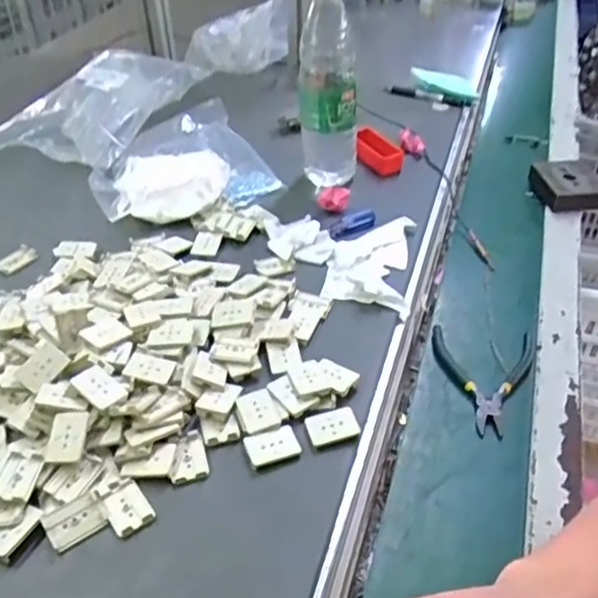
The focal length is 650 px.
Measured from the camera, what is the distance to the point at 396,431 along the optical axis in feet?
1.804

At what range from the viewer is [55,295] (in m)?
0.588

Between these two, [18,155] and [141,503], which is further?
[18,155]

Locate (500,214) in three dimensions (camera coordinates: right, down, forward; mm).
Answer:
(232, -97, 747)

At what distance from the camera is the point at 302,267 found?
64.2 centimetres

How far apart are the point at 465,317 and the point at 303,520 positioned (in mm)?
281

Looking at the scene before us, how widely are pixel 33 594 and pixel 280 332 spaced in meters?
0.263

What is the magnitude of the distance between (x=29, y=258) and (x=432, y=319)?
16.11 inches

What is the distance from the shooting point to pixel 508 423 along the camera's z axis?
1.737 ft

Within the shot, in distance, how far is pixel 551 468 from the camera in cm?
50.1

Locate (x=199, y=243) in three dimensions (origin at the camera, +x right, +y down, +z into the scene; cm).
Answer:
(-10.2, -5.7, 66.7)

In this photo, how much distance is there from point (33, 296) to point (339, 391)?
29.9 cm

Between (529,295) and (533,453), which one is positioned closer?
(533,453)

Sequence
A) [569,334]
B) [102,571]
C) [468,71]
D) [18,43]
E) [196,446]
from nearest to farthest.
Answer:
1. [102,571]
2. [196,446]
3. [569,334]
4. [468,71]
5. [18,43]

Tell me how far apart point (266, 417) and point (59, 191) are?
0.415 metres

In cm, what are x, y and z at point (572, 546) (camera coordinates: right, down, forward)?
(11.8, 10.7, 27.9)

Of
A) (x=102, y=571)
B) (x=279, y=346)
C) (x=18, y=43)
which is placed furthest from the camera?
(x=18, y=43)

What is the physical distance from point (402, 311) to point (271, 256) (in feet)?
0.480

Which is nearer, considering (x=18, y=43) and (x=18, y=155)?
(x=18, y=155)

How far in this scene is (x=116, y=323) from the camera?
54.4 cm

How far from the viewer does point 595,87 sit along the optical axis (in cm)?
131.0

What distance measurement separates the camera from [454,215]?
29.57 inches

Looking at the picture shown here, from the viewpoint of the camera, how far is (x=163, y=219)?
0.694m
